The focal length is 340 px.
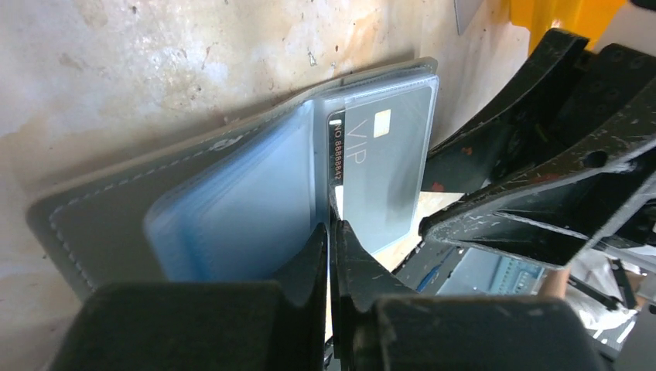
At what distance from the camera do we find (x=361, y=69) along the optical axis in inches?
5.42

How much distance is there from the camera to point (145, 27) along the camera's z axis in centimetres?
7.4

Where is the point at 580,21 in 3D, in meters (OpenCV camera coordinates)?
(0.166, -0.111, 0.223)

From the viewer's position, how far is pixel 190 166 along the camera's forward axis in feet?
0.313

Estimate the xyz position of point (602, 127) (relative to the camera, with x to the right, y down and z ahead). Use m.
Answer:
(0.118, -0.025, 0.145)

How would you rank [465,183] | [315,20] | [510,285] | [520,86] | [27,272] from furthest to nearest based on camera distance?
[510,285] → [465,183] → [520,86] → [315,20] → [27,272]

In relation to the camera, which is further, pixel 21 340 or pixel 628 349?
pixel 628 349

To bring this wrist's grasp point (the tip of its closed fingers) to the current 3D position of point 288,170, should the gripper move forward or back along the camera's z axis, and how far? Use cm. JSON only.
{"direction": "back", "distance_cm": 3.6}

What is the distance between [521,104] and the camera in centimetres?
18.1

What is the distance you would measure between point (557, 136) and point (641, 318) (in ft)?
3.378

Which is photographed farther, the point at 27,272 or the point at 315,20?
the point at 315,20

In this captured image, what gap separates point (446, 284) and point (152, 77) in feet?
1.339

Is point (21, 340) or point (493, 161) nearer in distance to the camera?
point (21, 340)

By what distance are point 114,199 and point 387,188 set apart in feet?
0.366

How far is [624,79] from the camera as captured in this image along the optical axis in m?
0.156

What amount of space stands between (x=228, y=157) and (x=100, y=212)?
0.120ft

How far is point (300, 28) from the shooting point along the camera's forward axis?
0.349 feet

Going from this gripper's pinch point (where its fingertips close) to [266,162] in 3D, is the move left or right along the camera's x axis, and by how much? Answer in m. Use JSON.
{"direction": "left", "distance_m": 0.021}

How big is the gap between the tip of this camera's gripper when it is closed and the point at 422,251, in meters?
0.175

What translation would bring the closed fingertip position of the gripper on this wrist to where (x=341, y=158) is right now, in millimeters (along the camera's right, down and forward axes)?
(3, -30, -17)

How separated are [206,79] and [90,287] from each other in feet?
0.206

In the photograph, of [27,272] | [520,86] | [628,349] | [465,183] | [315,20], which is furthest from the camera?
[628,349]

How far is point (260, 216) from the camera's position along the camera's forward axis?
0.353 feet

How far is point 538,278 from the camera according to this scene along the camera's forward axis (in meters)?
0.713

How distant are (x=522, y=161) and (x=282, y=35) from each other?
0.172 metres

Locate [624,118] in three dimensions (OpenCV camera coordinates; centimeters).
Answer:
(12.3, -2.8, 13.9)

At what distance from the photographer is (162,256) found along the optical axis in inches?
3.53
